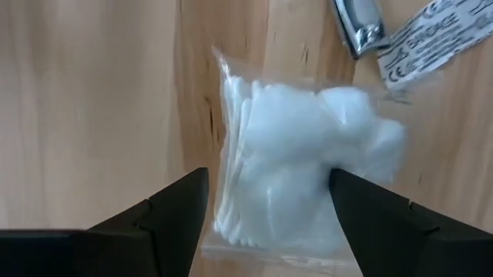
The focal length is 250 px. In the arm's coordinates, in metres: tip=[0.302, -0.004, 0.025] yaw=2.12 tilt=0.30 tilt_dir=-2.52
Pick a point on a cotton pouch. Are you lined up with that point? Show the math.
Cotton pouch: pixel (296, 166)
Where the gripper would land: (271, 184)
Error right in the picture ≈ 0.010 m
Error up in the picture ≈ 0.008 m
Picture right, in the arm's axes = (cos(yaw), sin(yaw)) = (cos(2.12), sin(2.12)) = (-0.522, 0.853)
Picture up, in the arm's axes = (-sin(yaw), cos(yaw)) = (-0.853, -0.522)
Move = error right * picture right + error up * picture up = 0.010 * (-0.522, 0.853) + 0.008 * (-0.853, -0.522) = (-0.012, 0.004) m
Target = tip + move = (0.302, -0.004) + (-0.012, 0.004) = (0.290, 0.000) m
Length of the move = sqrt((-0.012)^2 + 0.004^2) = 0.013 m
Lined up (within 0.02 m)? 0.013 < 0.02, so yes
